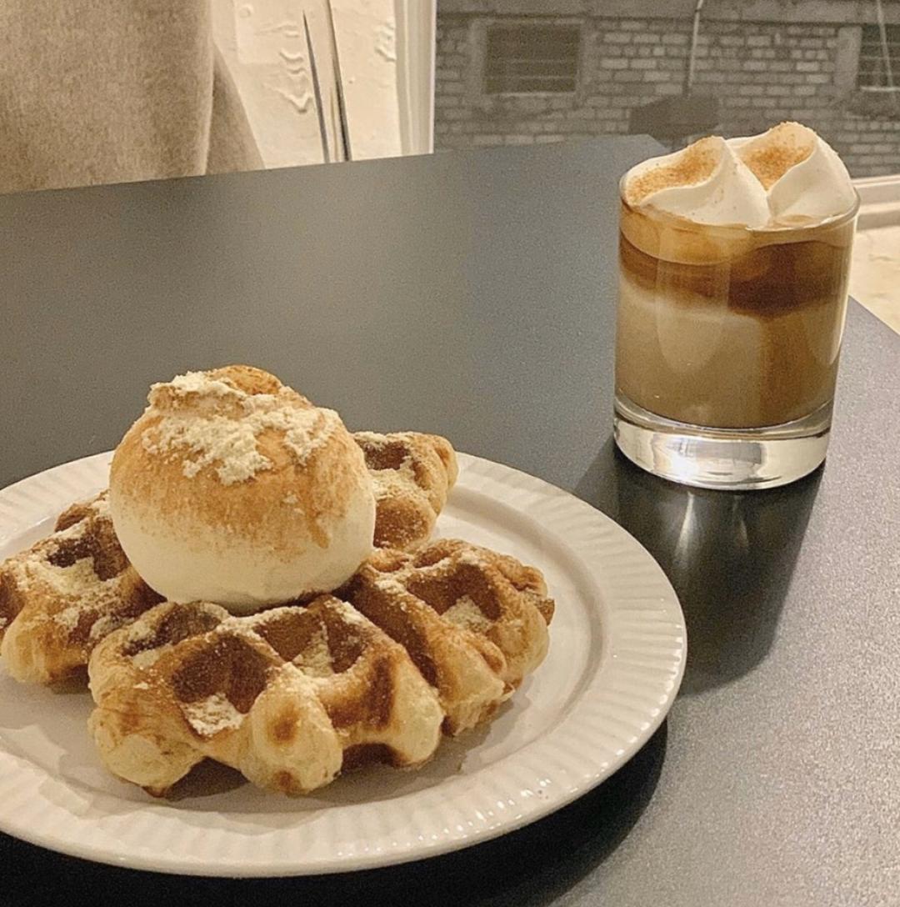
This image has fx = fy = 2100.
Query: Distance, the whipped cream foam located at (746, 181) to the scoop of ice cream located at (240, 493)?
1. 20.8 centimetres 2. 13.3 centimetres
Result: 1
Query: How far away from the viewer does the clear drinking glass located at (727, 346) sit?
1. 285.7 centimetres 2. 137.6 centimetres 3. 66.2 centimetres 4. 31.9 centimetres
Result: 3
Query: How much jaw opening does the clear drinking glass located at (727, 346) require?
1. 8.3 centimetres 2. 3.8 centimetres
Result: 1
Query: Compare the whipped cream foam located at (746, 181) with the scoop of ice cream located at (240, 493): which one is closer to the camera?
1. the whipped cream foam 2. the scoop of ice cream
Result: 2
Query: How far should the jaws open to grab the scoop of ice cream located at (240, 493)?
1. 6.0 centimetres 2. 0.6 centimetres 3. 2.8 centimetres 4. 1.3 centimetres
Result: 1
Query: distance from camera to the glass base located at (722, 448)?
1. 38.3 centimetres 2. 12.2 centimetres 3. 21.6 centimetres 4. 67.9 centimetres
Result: 4
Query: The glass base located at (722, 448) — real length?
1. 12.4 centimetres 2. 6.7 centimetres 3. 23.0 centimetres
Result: 2
